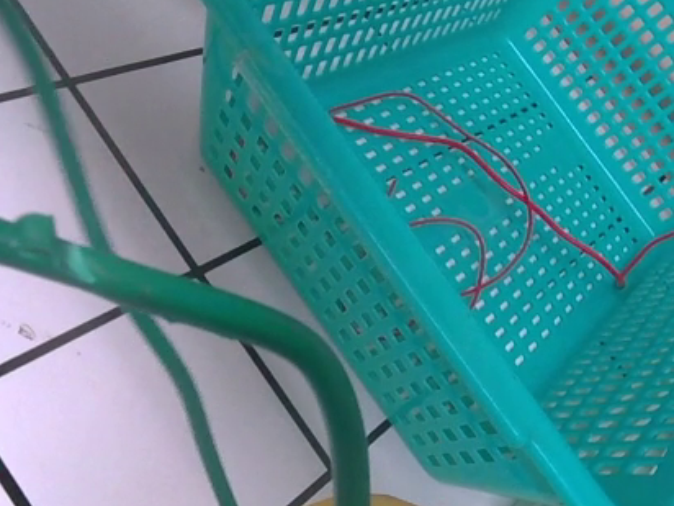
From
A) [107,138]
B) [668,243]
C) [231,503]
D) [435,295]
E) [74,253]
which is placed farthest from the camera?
[668,243]

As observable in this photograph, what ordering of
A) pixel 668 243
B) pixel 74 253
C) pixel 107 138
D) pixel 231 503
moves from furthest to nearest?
pixel 668 243 → pixel 107 138 → pixel 231 503 → pixel 74 253

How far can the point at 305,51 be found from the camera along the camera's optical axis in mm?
314

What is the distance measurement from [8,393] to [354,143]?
208 millimetres

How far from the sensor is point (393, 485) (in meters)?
0.268

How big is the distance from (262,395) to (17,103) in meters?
0.154

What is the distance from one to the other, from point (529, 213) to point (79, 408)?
0.912 feet

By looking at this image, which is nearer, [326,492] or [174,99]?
[326,492]

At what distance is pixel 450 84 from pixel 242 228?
195 millimetres

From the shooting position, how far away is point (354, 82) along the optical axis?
1.191ft

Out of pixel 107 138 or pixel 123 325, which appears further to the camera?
pixel 107 138

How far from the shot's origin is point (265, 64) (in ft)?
0.628

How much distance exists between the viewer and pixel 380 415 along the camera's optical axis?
0.921ft

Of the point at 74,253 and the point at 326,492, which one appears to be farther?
the point at 326,492

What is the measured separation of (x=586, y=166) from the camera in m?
0.454

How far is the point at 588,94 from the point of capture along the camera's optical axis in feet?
1.485

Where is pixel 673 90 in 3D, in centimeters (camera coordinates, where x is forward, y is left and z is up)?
(42.5, -22.0, 10.6)

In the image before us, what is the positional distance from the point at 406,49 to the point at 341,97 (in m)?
0.064

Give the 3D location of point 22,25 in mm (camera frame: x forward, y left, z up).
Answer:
(283, 135, 97)

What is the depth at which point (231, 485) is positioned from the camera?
235mm

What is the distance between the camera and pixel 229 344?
262 millimetres

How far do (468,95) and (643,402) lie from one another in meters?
0.231

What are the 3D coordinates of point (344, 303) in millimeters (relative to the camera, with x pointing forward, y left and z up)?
(251, -3, -20)
